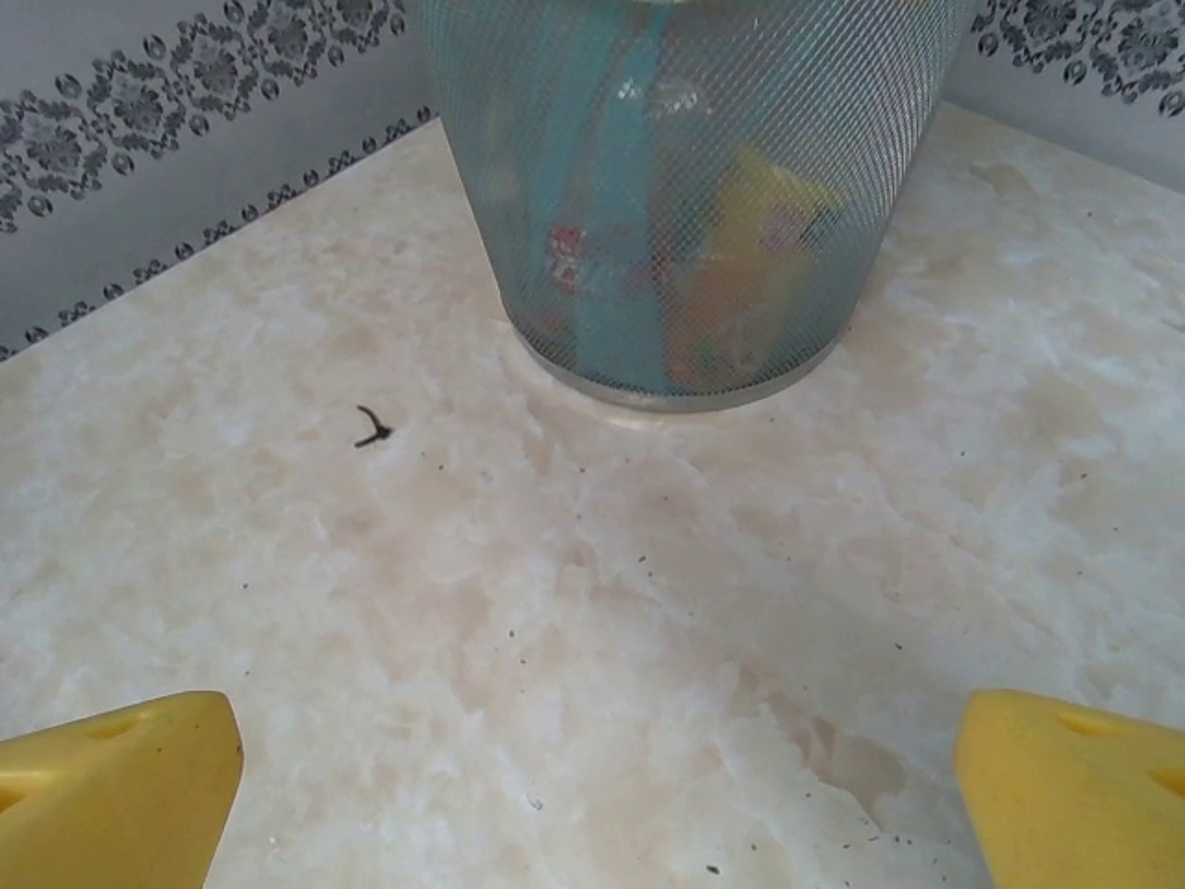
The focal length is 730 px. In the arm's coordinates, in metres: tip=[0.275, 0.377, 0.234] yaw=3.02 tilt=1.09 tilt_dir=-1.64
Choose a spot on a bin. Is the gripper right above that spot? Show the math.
Bin: pixel (686, 112)
Where the gripper would land: below the image
Error right in the image ≈ 0.027 m
Error up in the image ≈ 0.204 m
Image right, in the arm's axes = (cos(yaw), sin(yaw)) = (cos(3.02), sin(3.02)) = (-0.993, 0.121)
Image up, in the arm's axes = (-sin(yaw), cos(yaw)) = (-0.121, -0.993)
Move = error right × image right + error up × image up = 0.027 × (-0.993, 0.121) + 0.204 × (-0.121, -0.993) = (-0.051, -0.199) m
Goal = tip + move = (0.275, 0.377) + (-0.051, -0.199) = (0.224, 0.178) m
Length of the move = √((-0.051)² + (-0.199)²) = 0.205 m
Lined up (within 0.02 m)? 0.205 ≥ 0.02, so no
